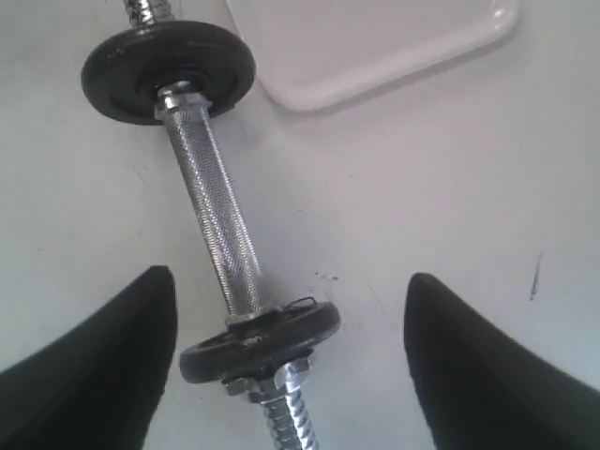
| the dumbbell bar @ (x=214, y=198) range from camera | 23.5 centimetres |
| camera range to the white tray @ (x=375, y=46) | 32.7 centimetres |
| estimated 3D distance, the spot at pixel (x=386, y=345) to the spot at pixel (x=212, y=22) | 24.6 centimetres |
| farther one between the spot at pixel (x=212, y=22) and the spot at pixel (x=225, y=69) | the spot at pixel (x=212, y=22) |
| the spot at pixel (x=529, y=72) distance from viewpoint | 33.9 centimetres |
| depth of the spot at pixel (x=70, y=82) | 30.0 centimetres |
| camera-to-spot at pixel (x=386, y=345) distance | 31.0 centimetres |
| the spot at pixel (x=317, y=29) range from camera | 32.3 centimetres |
